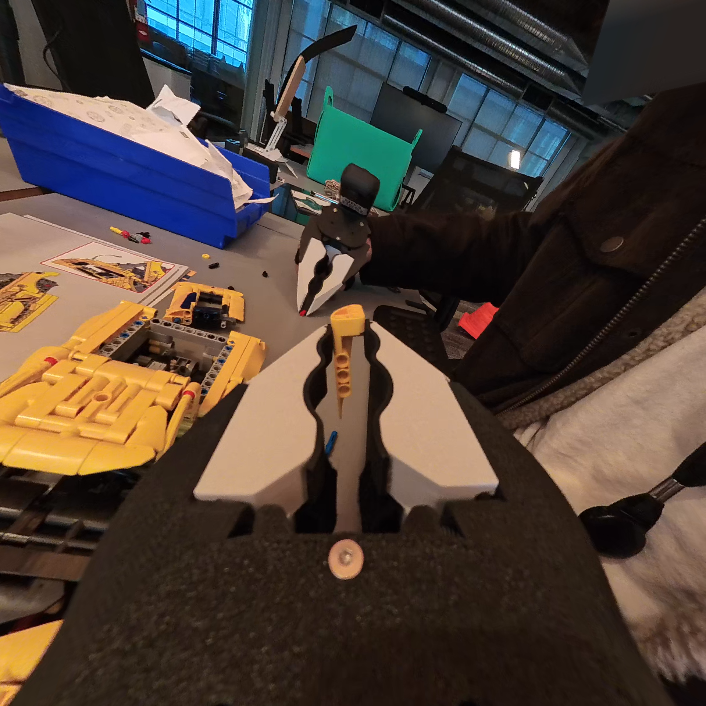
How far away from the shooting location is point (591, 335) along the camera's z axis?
24.9 cm

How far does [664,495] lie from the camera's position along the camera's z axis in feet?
0.555

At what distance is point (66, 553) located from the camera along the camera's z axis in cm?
11.3

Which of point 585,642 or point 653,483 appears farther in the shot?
point 653,483

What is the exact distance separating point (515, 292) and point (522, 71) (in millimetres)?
6400

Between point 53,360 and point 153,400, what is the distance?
0.052m

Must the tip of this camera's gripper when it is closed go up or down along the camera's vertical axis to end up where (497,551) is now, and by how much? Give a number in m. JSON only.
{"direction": "down", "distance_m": 0.050}

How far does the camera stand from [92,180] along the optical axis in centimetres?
39.6

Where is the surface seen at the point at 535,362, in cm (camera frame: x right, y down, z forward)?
(17.1, 0.9, 27.8)

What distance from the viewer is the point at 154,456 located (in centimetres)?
12.7

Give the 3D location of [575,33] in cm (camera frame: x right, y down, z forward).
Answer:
(276.2, -396.2, 367.4)

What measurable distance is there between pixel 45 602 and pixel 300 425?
11.5 centimetres

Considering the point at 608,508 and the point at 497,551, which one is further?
the point at 608,508

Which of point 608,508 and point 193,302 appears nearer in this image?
point 608,508

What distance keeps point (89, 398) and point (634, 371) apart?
0.333 m

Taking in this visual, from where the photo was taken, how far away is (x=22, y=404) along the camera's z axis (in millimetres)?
125

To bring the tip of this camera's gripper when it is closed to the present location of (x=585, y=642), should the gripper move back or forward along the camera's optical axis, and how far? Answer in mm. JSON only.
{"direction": "back", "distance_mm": 111}

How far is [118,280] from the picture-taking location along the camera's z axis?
1.020ft

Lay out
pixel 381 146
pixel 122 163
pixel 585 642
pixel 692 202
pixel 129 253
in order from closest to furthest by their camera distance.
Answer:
pixel 585 642, pixel 692 202, pixel 129 253, pixel 122 163, pixel 381 146

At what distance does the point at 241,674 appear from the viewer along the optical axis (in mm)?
38

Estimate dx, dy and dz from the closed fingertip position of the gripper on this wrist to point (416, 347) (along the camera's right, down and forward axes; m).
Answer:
(0.081, 0.007, 0.226)

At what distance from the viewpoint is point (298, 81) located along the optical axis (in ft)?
4.026

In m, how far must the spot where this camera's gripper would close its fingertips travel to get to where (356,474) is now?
0.137

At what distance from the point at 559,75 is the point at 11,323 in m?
6.501

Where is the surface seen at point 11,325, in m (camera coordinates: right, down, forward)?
(-0.251, -0.020, 0.217)

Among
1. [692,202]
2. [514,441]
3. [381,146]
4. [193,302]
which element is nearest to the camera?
[514,441]

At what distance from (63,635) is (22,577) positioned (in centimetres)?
10.3
